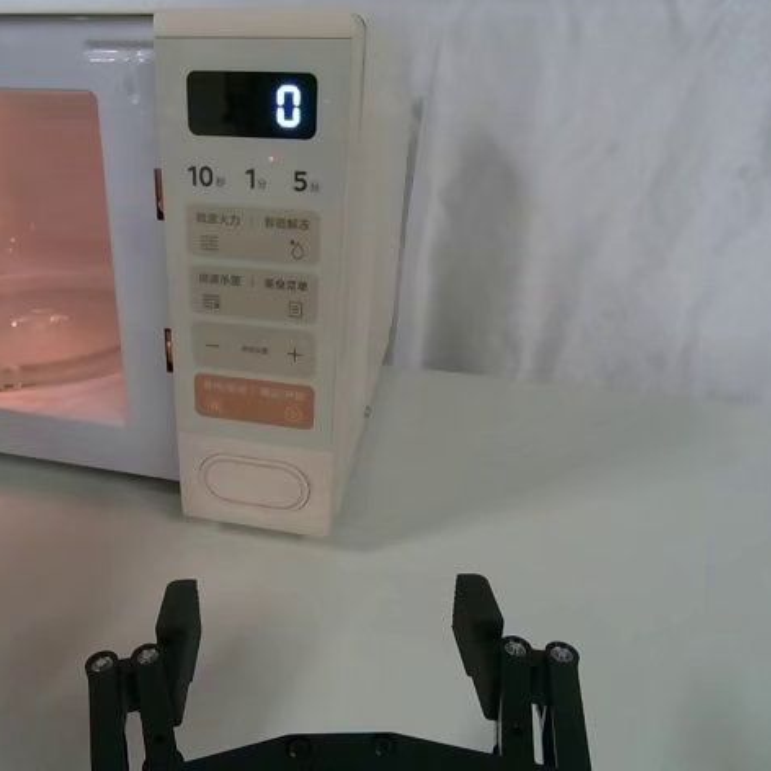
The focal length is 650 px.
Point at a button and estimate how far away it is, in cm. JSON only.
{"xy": [237, 477], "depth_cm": 32.6}
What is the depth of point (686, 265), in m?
0.556
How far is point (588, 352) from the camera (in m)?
0.604
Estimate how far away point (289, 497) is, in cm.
32.5
